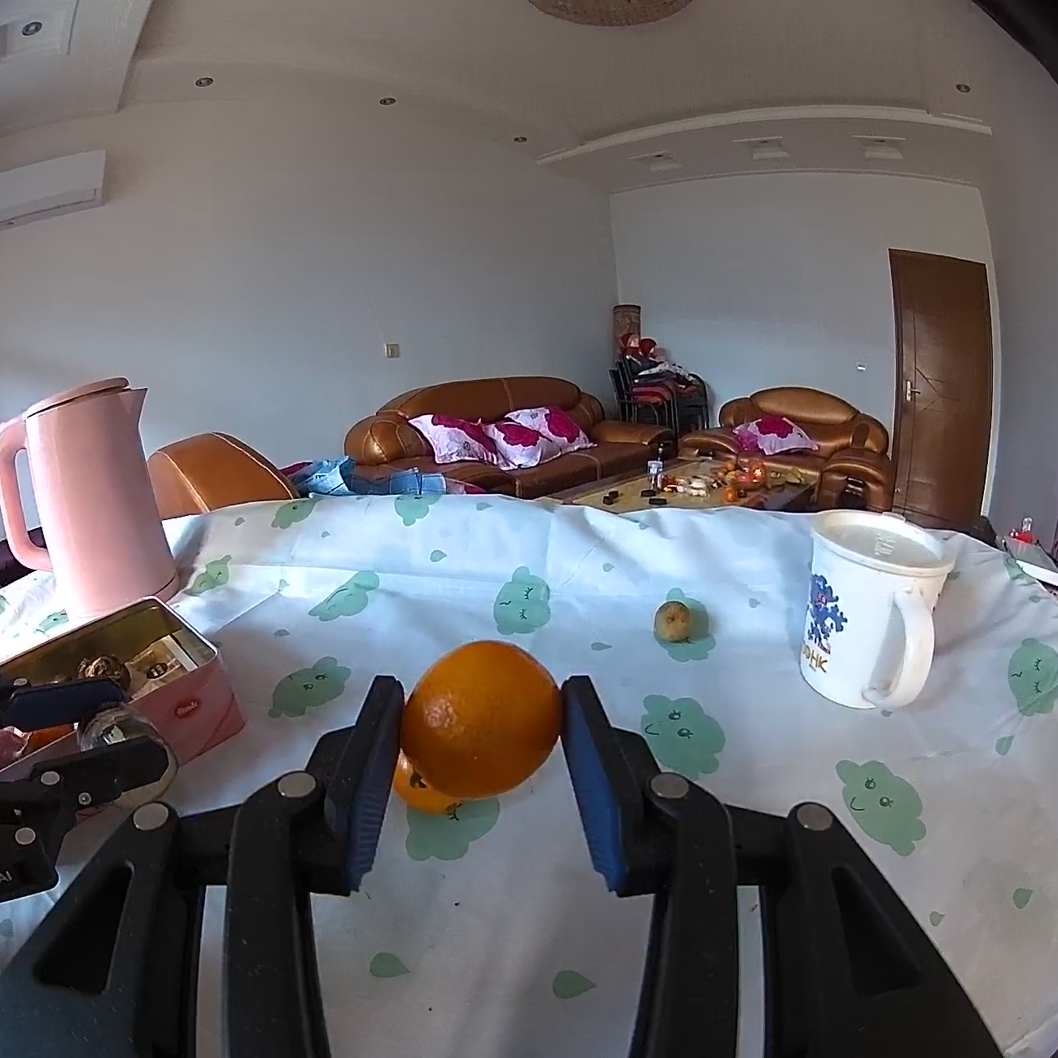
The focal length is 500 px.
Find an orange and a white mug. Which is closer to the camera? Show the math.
Orange: pixel (483, 714), depth ≈ 10.5 cm
White mug: pixel (880, 570), depth ≈ 19.2 cm
Compare the depths: 10.5 < 19.2
Closer to the camera: orange
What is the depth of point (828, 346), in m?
2.950
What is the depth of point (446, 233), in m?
2.891
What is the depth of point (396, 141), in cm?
242.3
